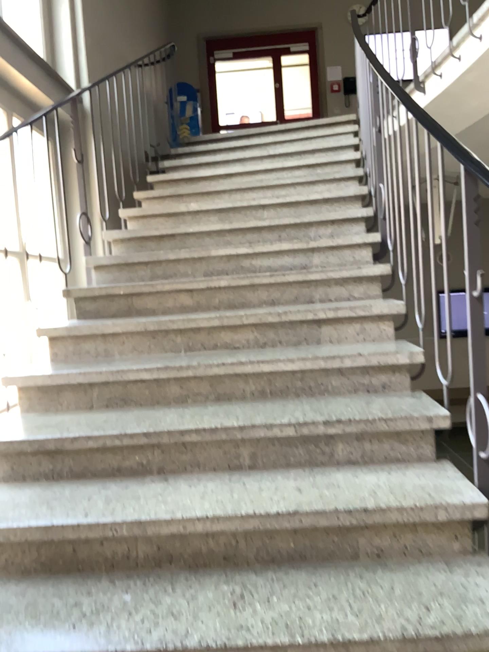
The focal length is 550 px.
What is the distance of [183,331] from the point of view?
7.97 ft

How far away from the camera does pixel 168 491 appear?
5.56 ft

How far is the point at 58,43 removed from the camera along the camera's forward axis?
3.76m

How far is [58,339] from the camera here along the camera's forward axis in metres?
2.44

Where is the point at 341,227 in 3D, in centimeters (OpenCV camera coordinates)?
(56, -53, 315)

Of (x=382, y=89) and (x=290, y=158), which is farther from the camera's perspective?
(x=290, y=158)

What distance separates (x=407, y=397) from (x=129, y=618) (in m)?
1.13

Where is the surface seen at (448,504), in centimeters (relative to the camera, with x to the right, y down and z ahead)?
(56, 50, 149)

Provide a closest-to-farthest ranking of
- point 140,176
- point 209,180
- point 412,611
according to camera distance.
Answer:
point 412,611 < point 209,180 < point 140,176

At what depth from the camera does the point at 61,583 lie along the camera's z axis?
1468 mm

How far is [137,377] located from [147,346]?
0.25 metres

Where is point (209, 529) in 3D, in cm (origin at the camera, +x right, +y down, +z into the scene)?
(-10, 58, 151)

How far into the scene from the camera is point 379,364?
6.95 feet

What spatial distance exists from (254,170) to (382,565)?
122 inches

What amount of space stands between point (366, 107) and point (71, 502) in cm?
233

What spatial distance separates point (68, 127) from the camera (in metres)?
3.22

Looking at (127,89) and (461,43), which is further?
(127,89)

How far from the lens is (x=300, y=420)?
1789mm

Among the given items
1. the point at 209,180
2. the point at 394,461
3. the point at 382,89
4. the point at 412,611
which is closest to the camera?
the point at 412,611

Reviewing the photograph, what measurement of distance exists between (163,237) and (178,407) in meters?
1.52

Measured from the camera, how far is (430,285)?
6.14ft

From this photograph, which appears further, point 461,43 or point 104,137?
point 104,137

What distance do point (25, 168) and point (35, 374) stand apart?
5.23 feet
